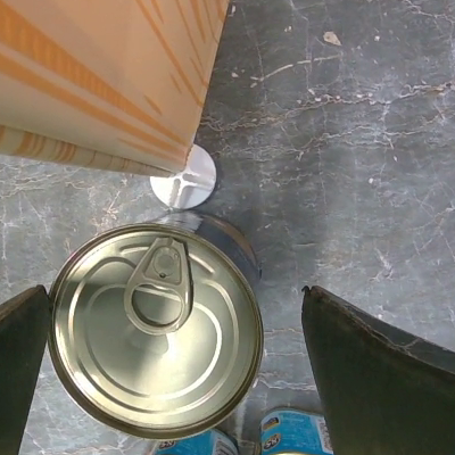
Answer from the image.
Query: Counting pixel columns from the left edge, does the tin @ 157,333 come before the middle column?
Result: yes
Query: To push the tin @ 157,333 off the nearer of the photo's left and right edges, which side of it do I poke, left or right?
Result: right
